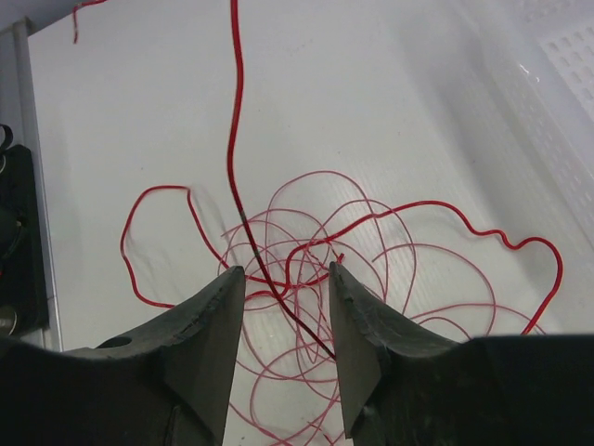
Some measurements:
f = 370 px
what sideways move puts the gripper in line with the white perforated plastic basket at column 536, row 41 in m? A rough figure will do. Roughly 0.19 m to the right.
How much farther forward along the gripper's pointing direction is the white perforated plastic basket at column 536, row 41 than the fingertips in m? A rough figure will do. 0.21 m ahead.
